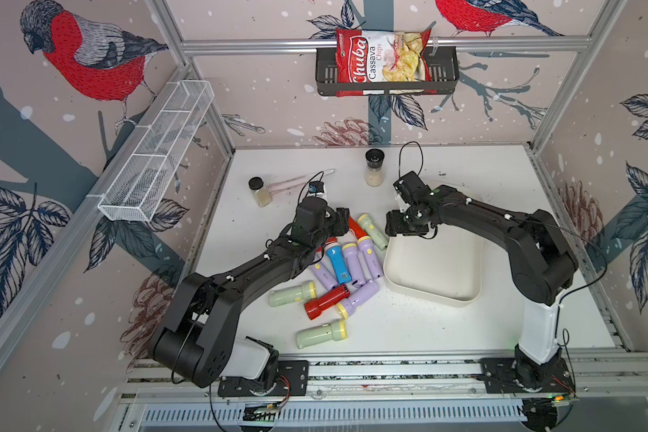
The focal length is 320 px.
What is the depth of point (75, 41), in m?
0.638
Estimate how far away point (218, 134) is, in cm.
119.5
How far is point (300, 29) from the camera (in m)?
0.937
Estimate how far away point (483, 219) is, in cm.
58.8
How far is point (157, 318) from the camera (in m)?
0.858
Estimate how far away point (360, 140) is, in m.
1.263
